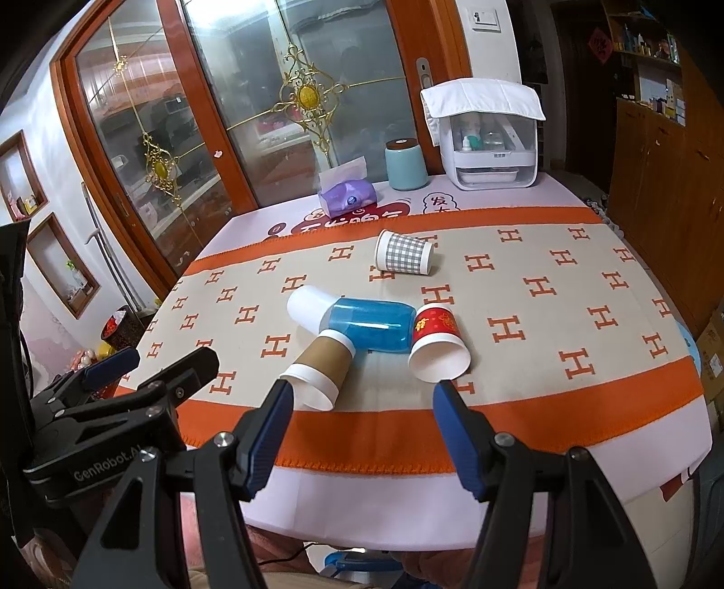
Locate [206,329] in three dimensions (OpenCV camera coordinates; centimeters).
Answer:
(-31.6, 3.5, 49.6)

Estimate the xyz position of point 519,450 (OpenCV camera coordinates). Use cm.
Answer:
(5.0, 4.4, 6.9)

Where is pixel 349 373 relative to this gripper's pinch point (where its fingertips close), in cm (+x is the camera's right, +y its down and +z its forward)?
(-1.9, 4.4, 23.0)

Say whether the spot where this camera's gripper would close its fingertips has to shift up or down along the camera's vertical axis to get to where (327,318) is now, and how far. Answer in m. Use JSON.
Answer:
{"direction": "up", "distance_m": 0.028}

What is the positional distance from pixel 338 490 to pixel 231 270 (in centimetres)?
56.4

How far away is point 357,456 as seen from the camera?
0.279 metres

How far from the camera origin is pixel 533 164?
0.546 meters

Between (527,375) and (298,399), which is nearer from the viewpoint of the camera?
(527,375)

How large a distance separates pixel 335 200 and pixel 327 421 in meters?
0.535

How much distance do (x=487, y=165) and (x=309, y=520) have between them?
768 mm

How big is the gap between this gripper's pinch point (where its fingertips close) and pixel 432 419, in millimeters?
196

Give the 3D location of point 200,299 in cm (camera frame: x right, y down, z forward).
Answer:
(-38.7, -3.0, 58.0)

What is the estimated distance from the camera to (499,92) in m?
0.437

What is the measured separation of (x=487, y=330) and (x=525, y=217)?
1.122ft

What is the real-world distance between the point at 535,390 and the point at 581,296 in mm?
197

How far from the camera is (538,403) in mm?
263

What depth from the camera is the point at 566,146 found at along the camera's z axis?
2079 millimetres

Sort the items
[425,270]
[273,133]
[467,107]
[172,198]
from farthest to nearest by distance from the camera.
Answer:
1. [172,198]
2. [273,133]
3. [467,107]
4. [425,270]

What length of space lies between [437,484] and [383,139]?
0.873 m

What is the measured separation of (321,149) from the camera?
2.538 feet

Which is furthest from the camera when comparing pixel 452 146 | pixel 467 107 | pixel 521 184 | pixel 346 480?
pixel 521 184

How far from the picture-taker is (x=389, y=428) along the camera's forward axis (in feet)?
0.965

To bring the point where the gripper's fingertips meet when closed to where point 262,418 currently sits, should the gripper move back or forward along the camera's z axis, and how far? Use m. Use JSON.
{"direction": "back", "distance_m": 0.039}

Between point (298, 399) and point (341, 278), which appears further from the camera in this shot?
point (341, 278)

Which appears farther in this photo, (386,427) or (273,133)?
(273,133)

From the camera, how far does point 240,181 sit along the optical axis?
0.828 m

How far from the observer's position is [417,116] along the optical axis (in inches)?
25.71
